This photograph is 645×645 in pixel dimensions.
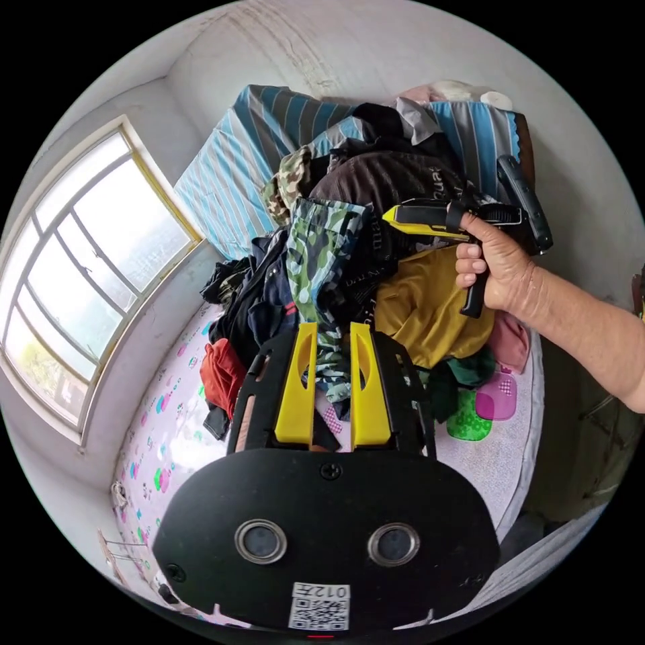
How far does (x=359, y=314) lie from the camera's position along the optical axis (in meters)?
0.41

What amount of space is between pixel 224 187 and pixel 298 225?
0.98 m

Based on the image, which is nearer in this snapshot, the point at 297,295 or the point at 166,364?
the point at 297,295

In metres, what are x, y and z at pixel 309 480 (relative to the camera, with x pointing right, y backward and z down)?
(-0.005, -0.044, 0.044)

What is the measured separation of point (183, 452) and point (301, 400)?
3.881ft

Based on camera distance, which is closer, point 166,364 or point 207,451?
point 207,451

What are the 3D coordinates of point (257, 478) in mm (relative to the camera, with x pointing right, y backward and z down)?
(-20, -43, 44)

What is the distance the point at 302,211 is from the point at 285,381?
0.49 m

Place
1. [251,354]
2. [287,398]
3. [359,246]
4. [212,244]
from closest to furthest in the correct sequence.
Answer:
[287,398] < [359,246] < [251,354] < [212,244]

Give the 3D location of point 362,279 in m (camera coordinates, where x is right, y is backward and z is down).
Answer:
(0.076, -0.390, -0.102)

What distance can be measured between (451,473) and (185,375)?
1.55m

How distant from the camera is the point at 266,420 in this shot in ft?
0.22

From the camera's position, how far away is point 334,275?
1.248ft

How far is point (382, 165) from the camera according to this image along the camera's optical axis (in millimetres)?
330

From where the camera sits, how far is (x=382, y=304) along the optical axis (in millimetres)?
416

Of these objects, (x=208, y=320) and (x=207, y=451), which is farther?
(x=208, y=320)

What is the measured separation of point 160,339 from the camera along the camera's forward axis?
148.6 centimetres

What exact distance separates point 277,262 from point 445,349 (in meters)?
0.62

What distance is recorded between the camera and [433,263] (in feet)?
1.32

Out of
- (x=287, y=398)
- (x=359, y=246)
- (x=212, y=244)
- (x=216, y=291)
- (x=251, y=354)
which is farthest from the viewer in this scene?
(x=212, y=244)

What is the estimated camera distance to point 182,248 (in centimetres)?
168.6

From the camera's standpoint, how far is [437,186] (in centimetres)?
31.4

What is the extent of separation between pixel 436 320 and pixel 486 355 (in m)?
0.21
